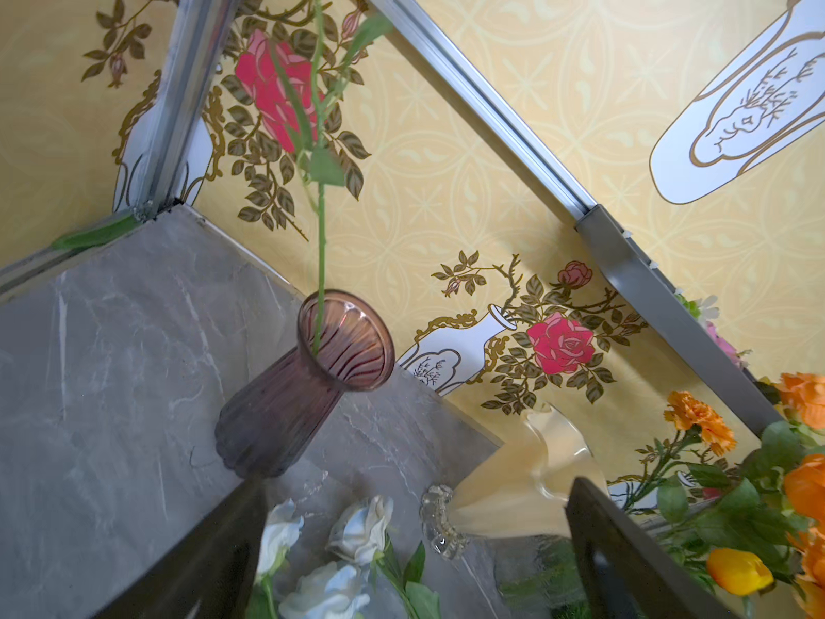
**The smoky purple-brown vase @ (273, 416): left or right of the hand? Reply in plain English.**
Easy: left.

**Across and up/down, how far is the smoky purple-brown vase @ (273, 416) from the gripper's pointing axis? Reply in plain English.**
You'd move 133 mm left and 155 mm down.

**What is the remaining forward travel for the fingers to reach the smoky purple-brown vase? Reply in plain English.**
Estimated 187 mm.

